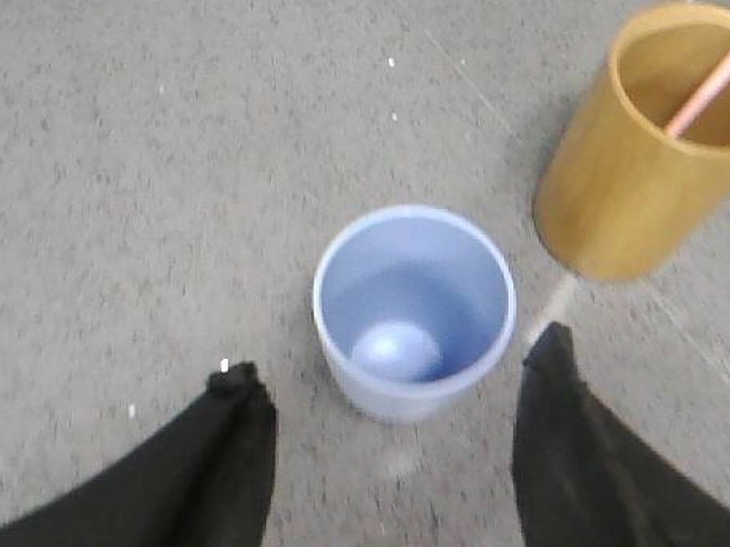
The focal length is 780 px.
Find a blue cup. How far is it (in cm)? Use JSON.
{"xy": [415, 292], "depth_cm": 37.0}
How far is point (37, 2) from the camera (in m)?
0.476
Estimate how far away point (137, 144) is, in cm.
44.0
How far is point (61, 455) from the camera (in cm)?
36.6
